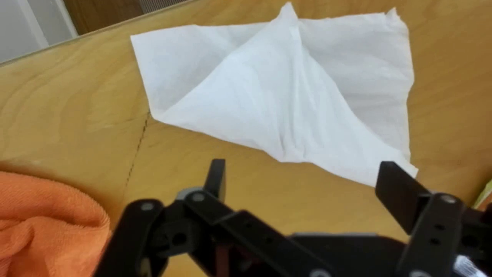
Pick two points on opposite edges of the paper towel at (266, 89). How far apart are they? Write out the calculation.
True size ≈ 21.3 cm
Edges: (143, 82), (407, 99)
Size in the image = sqrt((407 - 143)^2 + (99 - 82)^2) = 265 px
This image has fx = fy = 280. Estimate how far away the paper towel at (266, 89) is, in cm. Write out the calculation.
Depth = focal length * true size / size in the image = 280 * 21.3 / 265 = 22.5 cm
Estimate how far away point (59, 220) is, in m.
0.217
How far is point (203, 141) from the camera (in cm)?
23.6
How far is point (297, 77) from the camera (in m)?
0.219
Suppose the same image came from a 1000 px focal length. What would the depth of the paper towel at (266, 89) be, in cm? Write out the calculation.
Depth = focal length * true size / size in the image = 1000 * 21.3 / 265 = 80.4 cm
